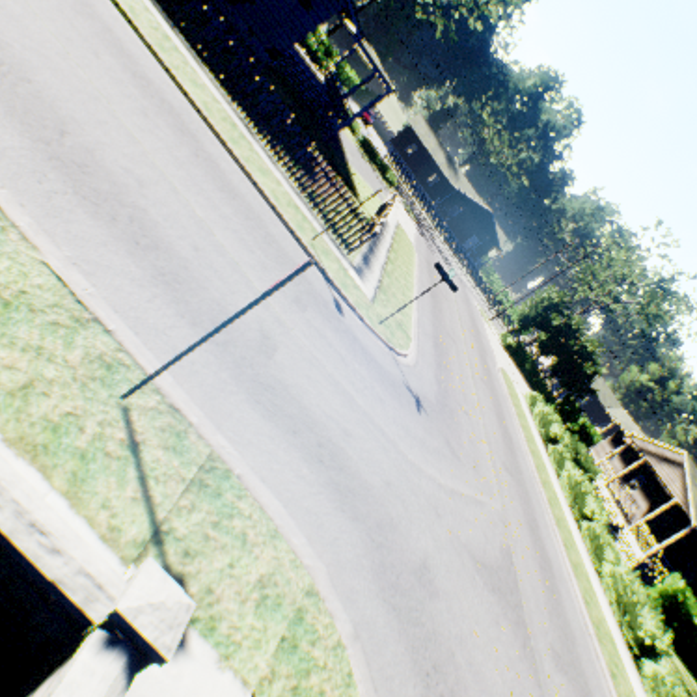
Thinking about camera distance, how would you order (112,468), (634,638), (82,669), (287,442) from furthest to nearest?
1. (634,638)
2. (287,442)
3. (112,468)
4. (82,669)

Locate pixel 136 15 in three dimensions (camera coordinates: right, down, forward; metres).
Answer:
(-4.96, -8.01, 14.54)

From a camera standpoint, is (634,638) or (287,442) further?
(634,638)

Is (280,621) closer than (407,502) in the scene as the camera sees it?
Yes

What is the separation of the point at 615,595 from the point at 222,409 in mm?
19500

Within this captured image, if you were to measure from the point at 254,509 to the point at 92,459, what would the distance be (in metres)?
2.04

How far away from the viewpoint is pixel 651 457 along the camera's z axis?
126 ft

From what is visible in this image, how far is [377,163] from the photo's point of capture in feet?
157

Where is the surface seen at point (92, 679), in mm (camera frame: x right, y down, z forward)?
(-1319, 1738, 3631)

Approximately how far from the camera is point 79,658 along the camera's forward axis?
370cm

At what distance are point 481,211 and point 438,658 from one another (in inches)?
2785

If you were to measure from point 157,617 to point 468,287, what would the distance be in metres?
54.3

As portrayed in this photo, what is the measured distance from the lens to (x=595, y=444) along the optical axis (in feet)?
174

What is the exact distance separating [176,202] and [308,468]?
501cm

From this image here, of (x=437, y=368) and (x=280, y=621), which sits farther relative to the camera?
(x=437, y=368)

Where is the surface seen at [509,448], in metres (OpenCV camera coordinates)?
(6.55, 3.93, 23.60)

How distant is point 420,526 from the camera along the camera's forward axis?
11.0 m

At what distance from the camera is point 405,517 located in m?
10.7

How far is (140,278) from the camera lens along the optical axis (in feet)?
26.6

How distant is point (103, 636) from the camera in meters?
3.87

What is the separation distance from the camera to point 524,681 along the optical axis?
1088 cm

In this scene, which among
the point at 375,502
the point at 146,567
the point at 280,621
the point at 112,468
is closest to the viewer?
the point at 146,567

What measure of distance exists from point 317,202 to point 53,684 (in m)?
17.2
